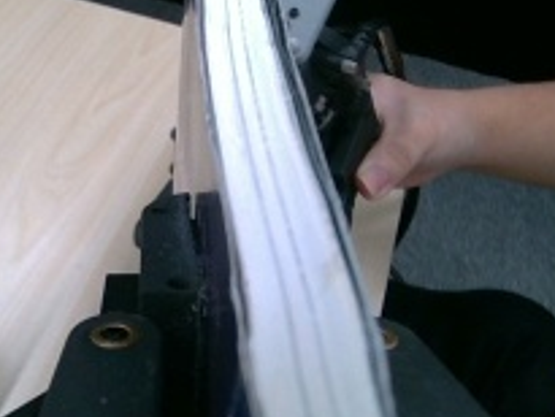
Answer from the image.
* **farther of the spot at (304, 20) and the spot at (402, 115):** The spot at (402, 115)
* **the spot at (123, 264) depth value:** 395 millimetres
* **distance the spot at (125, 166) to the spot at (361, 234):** 186 millimetres
